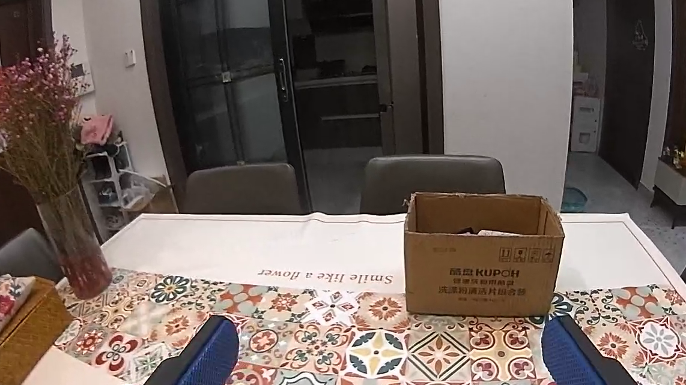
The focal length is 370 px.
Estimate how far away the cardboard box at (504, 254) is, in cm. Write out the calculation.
Real size ≈ 22.7 cm
Endpoints: (404, 253), (560, 256)
Size in the image = √((560 − 404)² + (256 − 253)²) = 156 px
Depth = focal length × real size / size in the image = 370 × 22.7 / 156 = 53.8 cm
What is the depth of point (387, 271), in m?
0.696
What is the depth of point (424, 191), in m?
0.949
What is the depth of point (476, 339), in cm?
52.1
